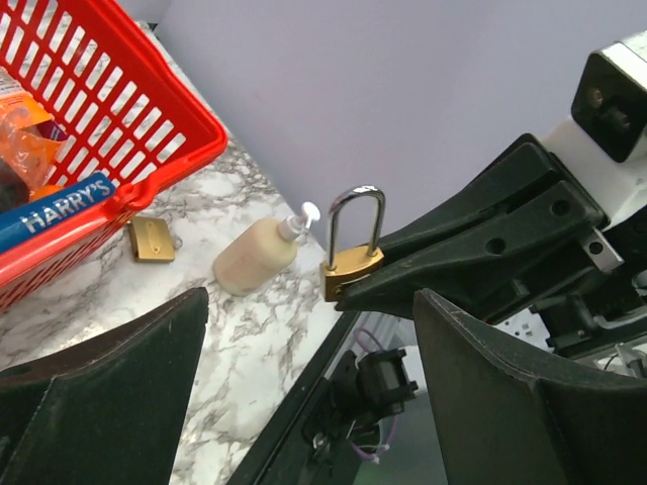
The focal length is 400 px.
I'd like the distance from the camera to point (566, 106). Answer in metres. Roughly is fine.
Maybe 0.62 m.

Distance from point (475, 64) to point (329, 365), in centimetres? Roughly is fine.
The distance is about 56 cm.

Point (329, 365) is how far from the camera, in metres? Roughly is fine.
0.67 m, roughly.

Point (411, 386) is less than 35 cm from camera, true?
No

